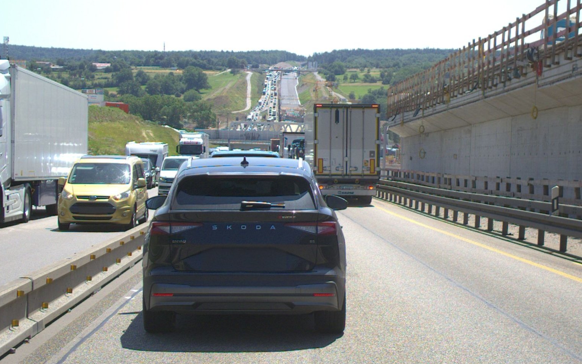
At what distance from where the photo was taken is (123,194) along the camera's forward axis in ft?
102

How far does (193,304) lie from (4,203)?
20688 millimetres

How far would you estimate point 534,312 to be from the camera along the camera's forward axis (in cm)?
1390

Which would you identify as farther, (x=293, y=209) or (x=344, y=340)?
(x=344, y=340)

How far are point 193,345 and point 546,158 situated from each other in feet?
118

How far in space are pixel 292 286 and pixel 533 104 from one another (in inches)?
1431

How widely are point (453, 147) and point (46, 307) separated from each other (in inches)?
2317

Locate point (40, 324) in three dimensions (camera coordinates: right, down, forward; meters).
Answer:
(-2.23, 1.26, 11.58)

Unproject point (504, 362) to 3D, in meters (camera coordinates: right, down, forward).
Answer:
(1.69, 1.42, 10.32)

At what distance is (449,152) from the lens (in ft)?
234

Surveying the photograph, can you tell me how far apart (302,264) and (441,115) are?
56819 millimetres

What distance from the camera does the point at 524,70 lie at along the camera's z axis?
43941mm

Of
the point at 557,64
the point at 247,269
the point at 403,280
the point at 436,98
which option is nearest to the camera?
the point at 247,269

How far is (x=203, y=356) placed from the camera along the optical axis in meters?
10.5

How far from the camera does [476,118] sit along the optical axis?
60171 millimetres

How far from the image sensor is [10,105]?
30279mm

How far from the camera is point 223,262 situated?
1075cm

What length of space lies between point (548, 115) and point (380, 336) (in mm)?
29369

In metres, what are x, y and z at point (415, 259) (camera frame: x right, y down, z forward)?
(2.05, 1.27, 21.50)

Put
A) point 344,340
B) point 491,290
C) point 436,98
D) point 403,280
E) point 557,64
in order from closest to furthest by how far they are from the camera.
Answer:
1. point 344,340
2. point 491,290
3. point 403,280
4. point 557,64
5. point 436,98

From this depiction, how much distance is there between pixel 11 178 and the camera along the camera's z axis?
101 ft

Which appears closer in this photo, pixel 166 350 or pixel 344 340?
pixel 166 350

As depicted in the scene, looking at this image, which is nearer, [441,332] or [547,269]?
[441,332]
